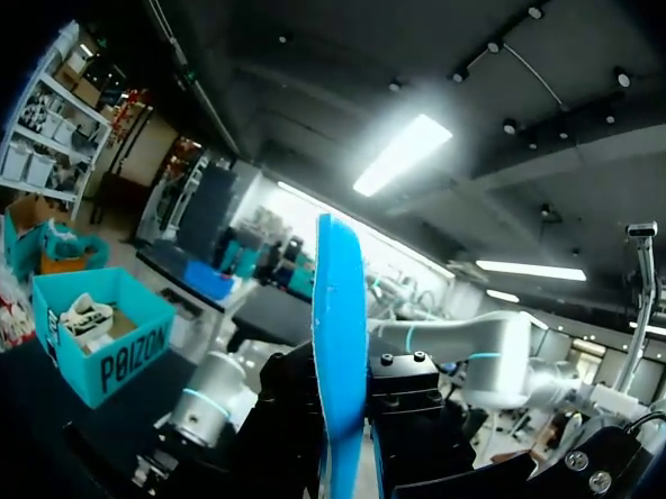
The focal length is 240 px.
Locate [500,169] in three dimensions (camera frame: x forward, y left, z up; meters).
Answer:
(1.817, -1.626, 0.797)

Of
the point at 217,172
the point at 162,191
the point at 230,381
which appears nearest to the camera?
the point at 230,381

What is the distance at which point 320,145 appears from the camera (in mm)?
3618

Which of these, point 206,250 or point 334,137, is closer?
point 206,250

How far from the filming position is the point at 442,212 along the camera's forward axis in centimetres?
355.9

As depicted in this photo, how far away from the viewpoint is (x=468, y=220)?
330.4 cm

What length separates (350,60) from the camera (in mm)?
1850

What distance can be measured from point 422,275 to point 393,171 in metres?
2.956

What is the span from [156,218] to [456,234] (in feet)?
17.300

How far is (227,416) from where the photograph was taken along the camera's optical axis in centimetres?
32.8

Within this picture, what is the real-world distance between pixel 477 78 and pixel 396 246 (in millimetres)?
3601

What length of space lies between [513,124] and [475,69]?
0.638 meters

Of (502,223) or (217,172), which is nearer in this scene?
(217,172)

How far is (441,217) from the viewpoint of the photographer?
3.704 m

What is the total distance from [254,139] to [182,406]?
4608 mm

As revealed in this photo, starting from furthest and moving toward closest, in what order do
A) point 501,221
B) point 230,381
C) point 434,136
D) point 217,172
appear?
point 501,221, point 217,172, point 434,136, point 230,381

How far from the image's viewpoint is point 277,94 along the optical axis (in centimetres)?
285.2

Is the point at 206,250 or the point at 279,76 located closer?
the point at 206,250

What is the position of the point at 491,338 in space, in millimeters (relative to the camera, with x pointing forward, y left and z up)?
(323, -270, -156)

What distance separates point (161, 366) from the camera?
50.8 centimetres

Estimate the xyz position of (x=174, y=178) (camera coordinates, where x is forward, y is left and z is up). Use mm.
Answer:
(3306, 2742, 1213)

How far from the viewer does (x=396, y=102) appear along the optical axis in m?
2.130

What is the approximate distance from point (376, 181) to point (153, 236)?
3.595m
